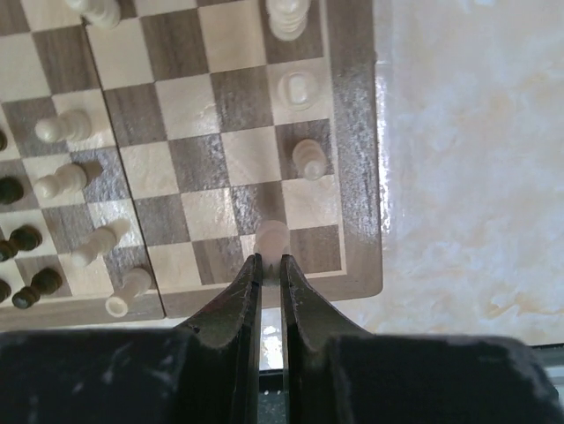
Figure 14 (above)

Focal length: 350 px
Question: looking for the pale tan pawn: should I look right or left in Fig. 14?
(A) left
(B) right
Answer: (A)

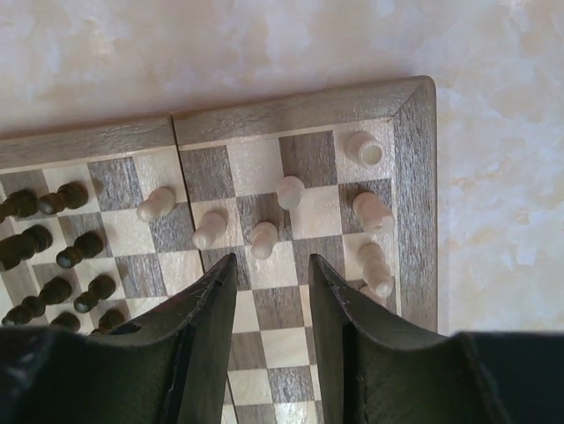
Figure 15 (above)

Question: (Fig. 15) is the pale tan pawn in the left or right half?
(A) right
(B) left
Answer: (B)

